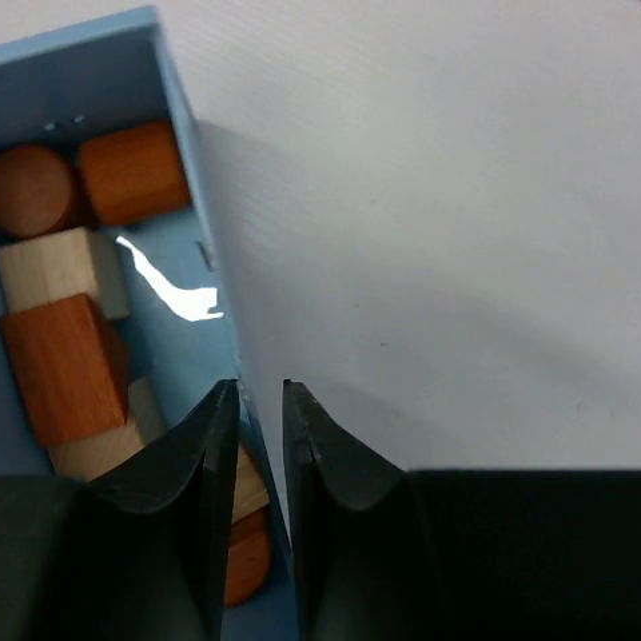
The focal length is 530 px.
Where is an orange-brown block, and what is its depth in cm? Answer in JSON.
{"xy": [68, 357], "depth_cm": 16.2}
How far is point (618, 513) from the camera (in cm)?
3.2
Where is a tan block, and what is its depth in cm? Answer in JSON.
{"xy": [44, 270], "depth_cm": 16.6}
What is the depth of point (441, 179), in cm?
19.2
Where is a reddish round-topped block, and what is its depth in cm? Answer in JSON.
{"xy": [32, 194], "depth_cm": 16.6}
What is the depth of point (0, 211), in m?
0.17
